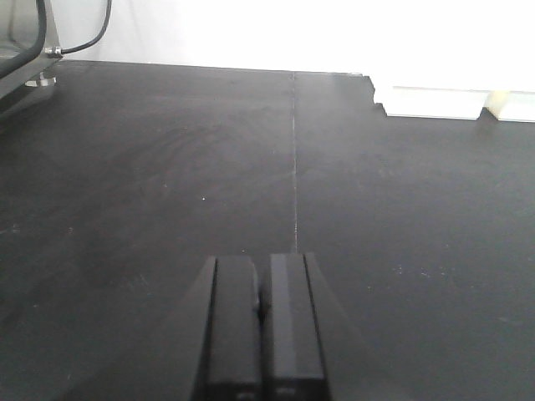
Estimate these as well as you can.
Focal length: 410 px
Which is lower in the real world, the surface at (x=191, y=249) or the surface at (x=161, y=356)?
It's the surface at (x=191, y=249).
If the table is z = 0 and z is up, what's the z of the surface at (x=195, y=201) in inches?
Its height is 0.0 inches.
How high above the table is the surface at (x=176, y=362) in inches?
Its height is 6.8 inches.
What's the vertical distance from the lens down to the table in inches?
The camera is at 9.3 inches.
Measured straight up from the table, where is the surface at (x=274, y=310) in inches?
It's 6.6 inches up.
